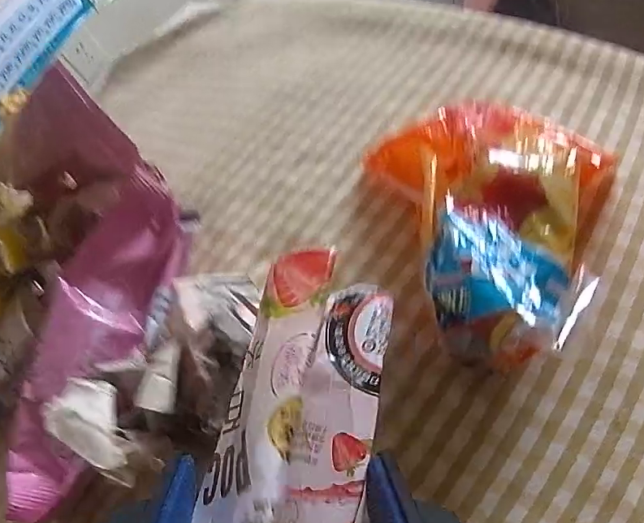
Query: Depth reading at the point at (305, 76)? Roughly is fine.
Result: 12 in.
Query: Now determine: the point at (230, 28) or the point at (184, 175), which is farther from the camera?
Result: The point at (230, 28).
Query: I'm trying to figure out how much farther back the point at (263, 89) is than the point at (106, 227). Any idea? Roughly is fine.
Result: 5 in.
